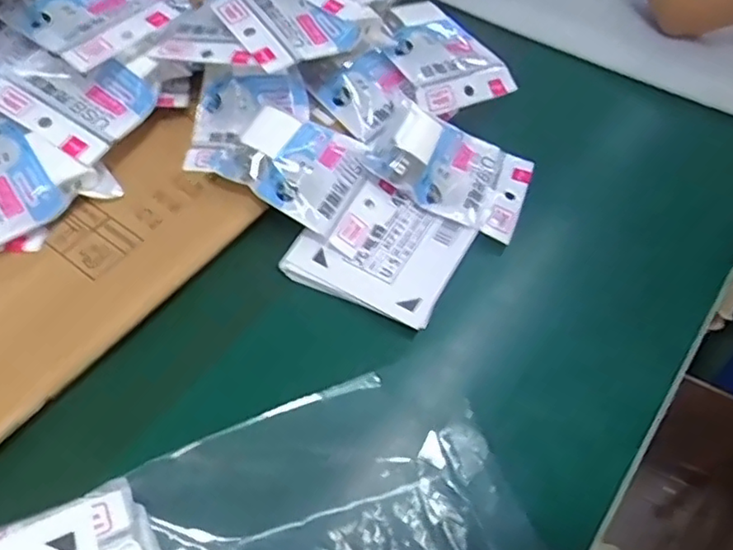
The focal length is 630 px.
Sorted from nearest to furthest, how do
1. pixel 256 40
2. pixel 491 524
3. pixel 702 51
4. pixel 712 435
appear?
1. pixel 491 524
2. pixel 256 40
3. pixel 702 51
4. pixel 712 435

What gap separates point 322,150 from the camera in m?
0.49

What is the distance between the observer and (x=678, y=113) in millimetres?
561

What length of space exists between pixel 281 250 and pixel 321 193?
5.3cm

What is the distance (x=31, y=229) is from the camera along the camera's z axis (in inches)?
17.44

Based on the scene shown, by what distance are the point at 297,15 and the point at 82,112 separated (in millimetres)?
186

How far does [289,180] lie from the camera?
466 mm

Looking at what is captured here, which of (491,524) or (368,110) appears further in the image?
(368,110)

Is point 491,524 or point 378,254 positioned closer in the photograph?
point 491,524

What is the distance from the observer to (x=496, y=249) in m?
0.49

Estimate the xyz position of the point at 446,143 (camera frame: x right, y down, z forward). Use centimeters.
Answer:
(6.5, -10.7, 52.0)

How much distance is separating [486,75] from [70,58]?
0.34 meters

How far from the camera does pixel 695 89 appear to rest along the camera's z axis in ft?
2.10

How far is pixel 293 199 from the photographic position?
465mm

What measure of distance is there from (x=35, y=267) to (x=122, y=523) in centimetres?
22.1

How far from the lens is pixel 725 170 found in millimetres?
549

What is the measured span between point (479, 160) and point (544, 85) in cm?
9.8

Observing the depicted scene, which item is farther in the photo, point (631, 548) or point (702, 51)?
point (631, 548)

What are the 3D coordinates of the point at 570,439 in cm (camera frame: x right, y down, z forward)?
(13.3, 10.8, 41.8)

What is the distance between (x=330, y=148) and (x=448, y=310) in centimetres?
15.6

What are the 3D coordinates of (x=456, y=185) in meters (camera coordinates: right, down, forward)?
(0.071, -0.072, 0.508)

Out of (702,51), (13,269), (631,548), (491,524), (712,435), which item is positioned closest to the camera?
(491,524)

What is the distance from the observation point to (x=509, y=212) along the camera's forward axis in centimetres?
50.6
